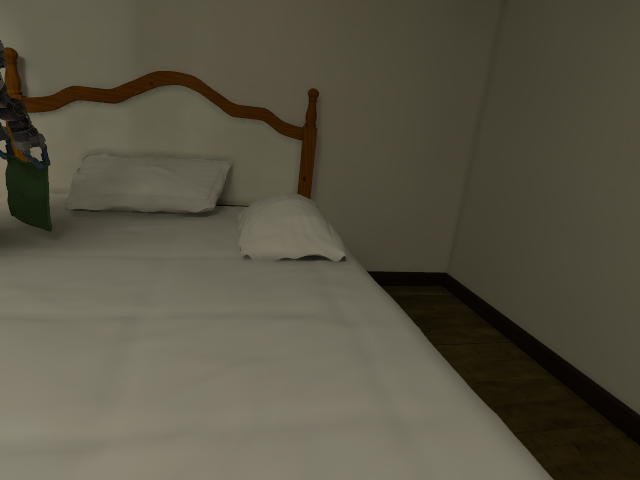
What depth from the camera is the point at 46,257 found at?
1255 millimetres

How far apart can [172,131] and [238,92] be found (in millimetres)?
412

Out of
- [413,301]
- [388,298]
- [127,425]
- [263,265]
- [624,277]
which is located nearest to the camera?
[127,425]

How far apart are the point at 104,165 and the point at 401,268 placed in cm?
188.5

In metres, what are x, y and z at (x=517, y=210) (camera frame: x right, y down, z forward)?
(1.081, -0.161, 2.153)

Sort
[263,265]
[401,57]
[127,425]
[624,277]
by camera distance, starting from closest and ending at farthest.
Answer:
[127,425] < [263,265] < [624,277] < [401,57]

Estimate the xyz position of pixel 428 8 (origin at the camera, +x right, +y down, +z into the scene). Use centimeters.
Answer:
(61.5, -131.2, 222.9)

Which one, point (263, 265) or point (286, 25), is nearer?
point (263, 265)

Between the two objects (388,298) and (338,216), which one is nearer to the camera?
(388,298)

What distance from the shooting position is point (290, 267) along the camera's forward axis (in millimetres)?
1396

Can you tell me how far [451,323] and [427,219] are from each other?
723mm

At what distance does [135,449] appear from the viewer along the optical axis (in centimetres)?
59.7

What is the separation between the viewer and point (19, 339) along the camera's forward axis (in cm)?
82.8

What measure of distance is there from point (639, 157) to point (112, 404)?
1.914 m

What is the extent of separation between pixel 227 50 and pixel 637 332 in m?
2.249

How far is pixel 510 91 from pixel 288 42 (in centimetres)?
127.9

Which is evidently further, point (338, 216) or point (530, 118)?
point (338, 216)

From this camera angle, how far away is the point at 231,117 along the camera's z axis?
6.955 feet

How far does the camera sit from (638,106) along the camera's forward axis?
5.058 ft

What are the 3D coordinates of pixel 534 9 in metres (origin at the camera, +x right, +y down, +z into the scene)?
(1.138, -1.222, 2.086)

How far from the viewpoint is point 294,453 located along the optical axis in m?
0.621

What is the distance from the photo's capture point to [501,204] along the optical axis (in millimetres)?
2278

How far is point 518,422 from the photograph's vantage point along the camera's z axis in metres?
1.528
